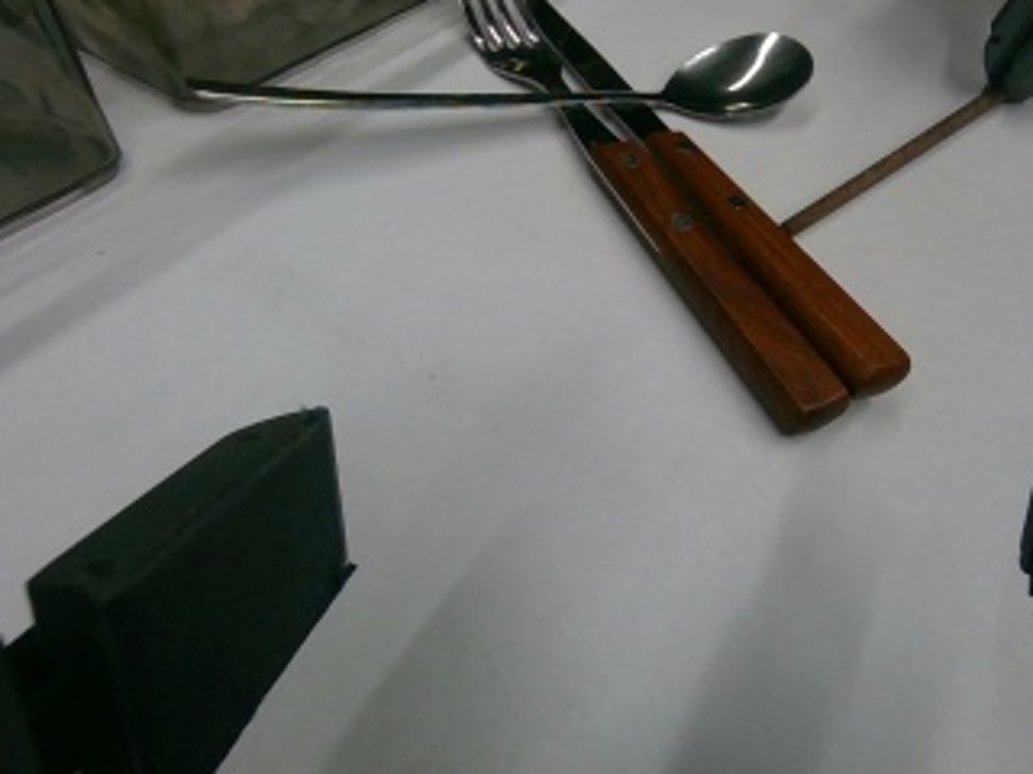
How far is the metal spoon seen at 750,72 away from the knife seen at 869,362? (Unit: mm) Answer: around 122 mm
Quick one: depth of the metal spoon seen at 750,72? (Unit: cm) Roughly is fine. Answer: around 22 cm
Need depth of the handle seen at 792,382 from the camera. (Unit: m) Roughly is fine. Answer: around 0.15 m
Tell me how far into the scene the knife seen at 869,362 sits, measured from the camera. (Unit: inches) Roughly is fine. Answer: around 6 in
